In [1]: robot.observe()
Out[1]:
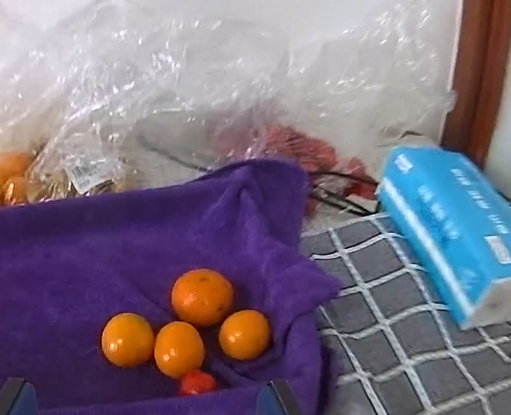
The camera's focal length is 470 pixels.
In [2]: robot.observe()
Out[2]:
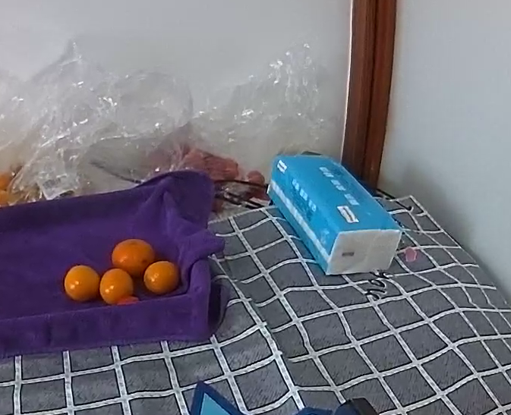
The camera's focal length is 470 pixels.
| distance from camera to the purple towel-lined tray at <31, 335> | 33.9 cm |
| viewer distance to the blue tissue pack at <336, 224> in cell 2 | 44.8 cm |
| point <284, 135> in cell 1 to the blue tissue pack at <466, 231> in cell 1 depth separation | 15.5 cm |
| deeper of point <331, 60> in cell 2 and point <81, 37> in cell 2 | point <331, 60> in cell 2 |
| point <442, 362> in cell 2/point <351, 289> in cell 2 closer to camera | point <442, 362> in cell 2 |
